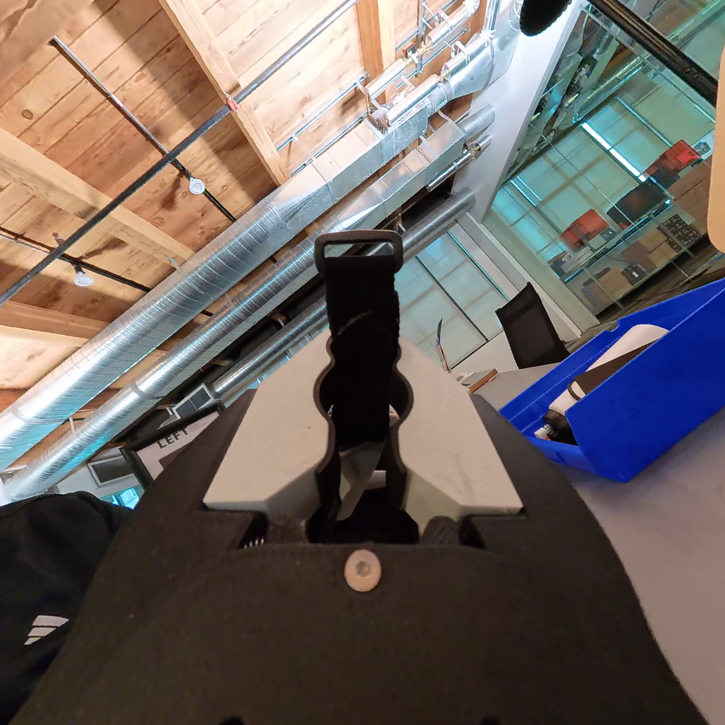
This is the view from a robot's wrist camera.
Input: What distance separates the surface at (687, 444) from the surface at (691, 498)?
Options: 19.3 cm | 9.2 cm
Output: 9.2 cm
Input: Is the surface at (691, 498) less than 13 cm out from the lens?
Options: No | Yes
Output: No
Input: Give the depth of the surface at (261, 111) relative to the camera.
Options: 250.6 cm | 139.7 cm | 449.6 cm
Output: 250.6 cm
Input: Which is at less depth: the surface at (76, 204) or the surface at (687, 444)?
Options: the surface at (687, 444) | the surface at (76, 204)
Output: the surface at (687, 444)
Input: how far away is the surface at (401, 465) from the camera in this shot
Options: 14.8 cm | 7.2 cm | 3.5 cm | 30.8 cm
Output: 7.2 cm
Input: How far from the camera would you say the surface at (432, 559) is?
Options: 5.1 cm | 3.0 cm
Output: 5.1 cm
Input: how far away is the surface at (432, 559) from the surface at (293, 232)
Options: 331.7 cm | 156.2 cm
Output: 331.7 cm
